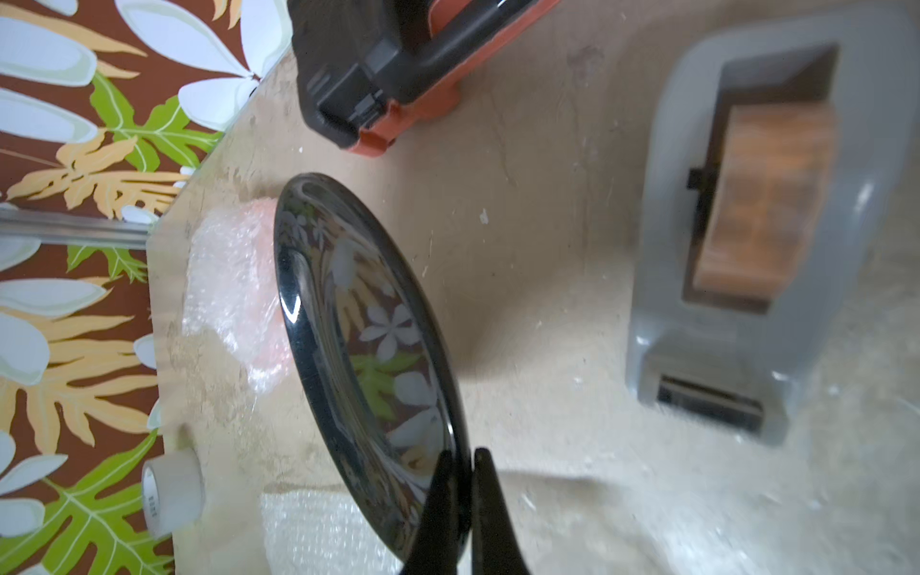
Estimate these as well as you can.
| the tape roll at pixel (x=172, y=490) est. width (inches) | 3.3 |
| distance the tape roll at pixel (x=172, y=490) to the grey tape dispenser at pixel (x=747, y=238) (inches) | 25.0 |
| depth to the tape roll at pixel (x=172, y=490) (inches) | 17.1 |
